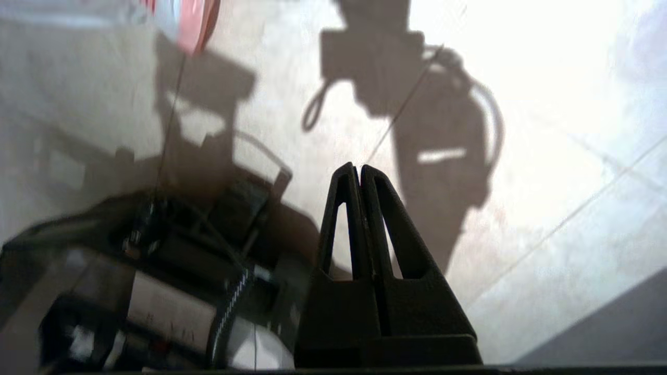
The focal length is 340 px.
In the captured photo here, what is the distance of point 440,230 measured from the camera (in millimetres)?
554

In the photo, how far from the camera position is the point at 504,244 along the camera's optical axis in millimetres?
546

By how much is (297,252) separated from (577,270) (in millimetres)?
480

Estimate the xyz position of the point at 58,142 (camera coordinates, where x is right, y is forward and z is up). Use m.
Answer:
(-0.508, 0.605, 0.085)

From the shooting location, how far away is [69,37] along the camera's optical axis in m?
0.50

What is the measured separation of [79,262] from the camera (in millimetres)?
353

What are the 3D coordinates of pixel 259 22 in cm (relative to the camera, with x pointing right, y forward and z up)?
(-10.0, 43.8, 22.0)

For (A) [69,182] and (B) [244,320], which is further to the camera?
(A) [69,182]

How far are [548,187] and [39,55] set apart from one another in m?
0.81

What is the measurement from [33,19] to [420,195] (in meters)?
0.58

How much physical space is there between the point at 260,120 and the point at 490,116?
329 mm

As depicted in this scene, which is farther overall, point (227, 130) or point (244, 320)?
point (227, 130)

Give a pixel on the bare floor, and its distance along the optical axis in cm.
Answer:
(547, 155), 45.9 cm

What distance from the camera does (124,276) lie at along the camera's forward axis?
0.35 meters

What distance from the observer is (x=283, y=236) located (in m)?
0.62

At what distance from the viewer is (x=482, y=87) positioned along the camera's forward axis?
0.43 m

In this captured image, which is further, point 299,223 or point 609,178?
point 299,223

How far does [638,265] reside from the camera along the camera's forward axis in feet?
1.71
